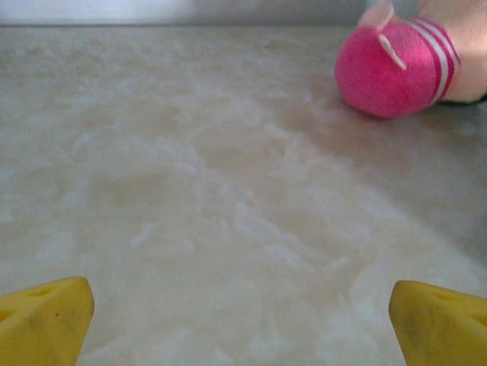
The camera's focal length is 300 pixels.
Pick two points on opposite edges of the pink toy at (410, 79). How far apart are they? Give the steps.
Physical span ≈ 7.7 cm
Endpoints: (410, 18), (410, 113)
Span in the image = 113 - 18 = 95 px
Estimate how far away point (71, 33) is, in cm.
35.8
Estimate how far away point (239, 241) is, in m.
0.183
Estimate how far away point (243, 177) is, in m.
0.217
